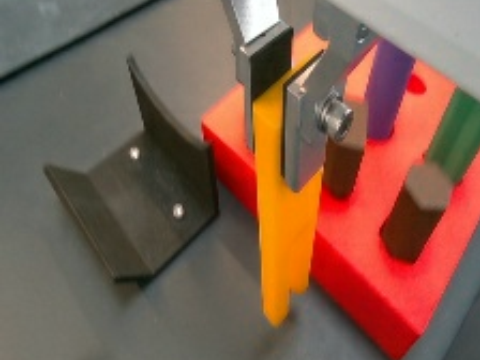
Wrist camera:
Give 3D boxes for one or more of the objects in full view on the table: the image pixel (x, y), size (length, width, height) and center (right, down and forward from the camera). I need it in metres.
black plastic holder: [153, 196]; [0.117, 0.104, 0.063]; [-0.098, 0.011, 0.311] m

